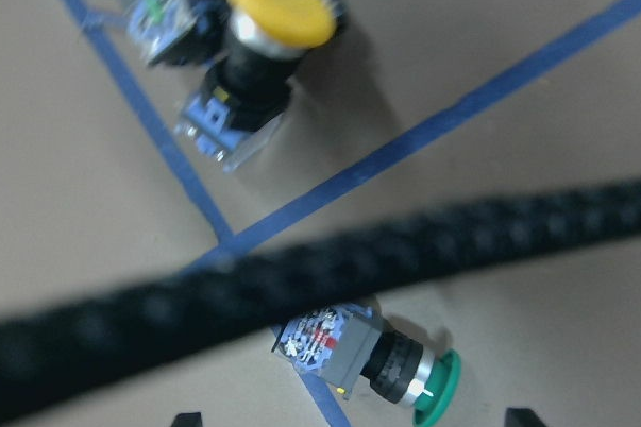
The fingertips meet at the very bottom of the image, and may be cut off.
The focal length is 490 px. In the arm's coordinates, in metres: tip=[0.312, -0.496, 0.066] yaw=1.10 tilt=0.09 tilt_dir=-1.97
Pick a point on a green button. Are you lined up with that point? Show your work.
Green button: at (376, 359)
Spot straight below the gripper: (351, 365)
Offset right in the picture ≈ 0.011 m
Offset up in the picture ≈ 0.001 m
Picture right, in the arm's axes = (cos(yaw), sin(yaw)) = (cos(1.10), sin(1.10)) = (0.454, 0.891)
Picture up, in the arm's axes = (-sin(yaw), cos(yaw)) = (-0.891, 0.454)
Move = offset right · picture right + offset up · picture up = 0.011 · (0.454, 0.891) + 0.001 · (-0.891, 0.454) = (0.004, 0.010) m
Goal = tip + move = (0.312, -0.496) + (0.004, 0.010) = (0.316, -0.486) m
Length of the move = √(0.004² + 0.010²) = 0.011 m
Lined up (within 0.02 m)? 0.011 < 0.02, so yes
